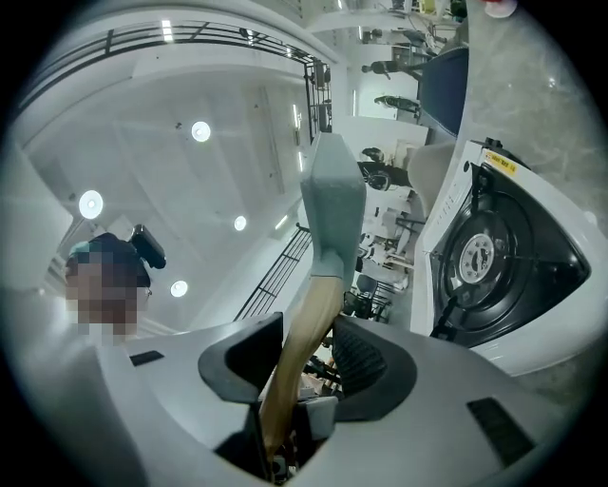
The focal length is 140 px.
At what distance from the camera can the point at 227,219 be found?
16.631 ft

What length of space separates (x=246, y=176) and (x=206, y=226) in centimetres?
258.8

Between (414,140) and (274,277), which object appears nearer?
(414,140)

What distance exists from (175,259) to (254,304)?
2.86 m

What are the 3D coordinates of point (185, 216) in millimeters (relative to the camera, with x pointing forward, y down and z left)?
(3620, -915, 3722)

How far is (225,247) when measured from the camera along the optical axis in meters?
5.15

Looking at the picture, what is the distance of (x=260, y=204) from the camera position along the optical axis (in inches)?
257.87

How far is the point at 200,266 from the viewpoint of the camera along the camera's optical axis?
4303 mm

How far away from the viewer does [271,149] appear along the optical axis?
19.447 feet

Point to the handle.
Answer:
(306, 332)

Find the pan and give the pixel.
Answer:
[334, 204]

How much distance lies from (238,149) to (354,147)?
4239 mm

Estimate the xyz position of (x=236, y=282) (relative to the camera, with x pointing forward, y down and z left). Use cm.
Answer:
(470.5, 126.1, 249.5)

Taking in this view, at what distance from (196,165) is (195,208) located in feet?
4.40

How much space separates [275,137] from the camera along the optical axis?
5.74 m

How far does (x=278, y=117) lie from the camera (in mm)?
5334

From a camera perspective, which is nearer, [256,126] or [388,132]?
[388,132]

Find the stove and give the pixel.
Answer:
(532, 354)

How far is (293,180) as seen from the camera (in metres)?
8.17

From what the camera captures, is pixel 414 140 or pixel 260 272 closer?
pixel 414 140
